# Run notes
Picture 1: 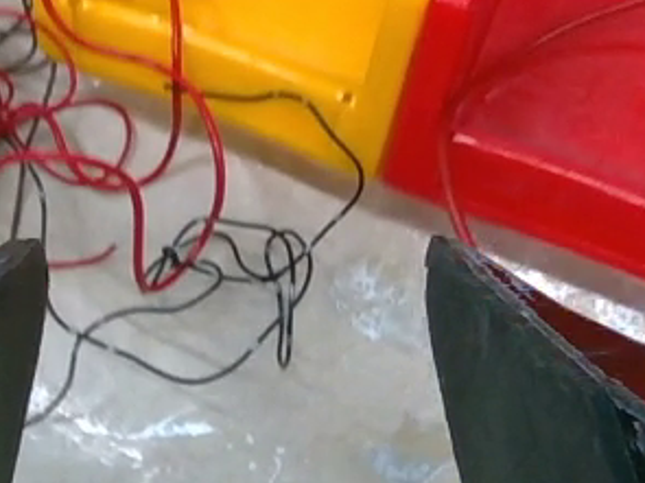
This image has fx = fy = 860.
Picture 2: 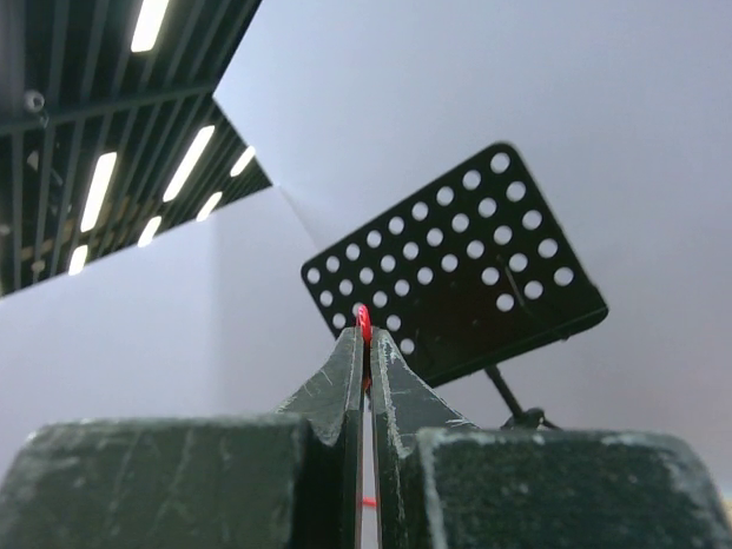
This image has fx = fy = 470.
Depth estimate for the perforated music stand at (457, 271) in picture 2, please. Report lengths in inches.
26.1
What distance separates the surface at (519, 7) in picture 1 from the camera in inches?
11.2
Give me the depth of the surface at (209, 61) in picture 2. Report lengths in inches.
112.5
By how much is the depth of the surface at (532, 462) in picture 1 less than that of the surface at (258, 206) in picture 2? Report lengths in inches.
41.2
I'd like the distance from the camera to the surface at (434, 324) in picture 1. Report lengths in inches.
5.8
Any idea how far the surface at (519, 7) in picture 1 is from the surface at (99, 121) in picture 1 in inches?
5.9
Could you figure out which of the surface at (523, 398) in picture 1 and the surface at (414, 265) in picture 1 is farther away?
surface at (414, 265) in picture 1
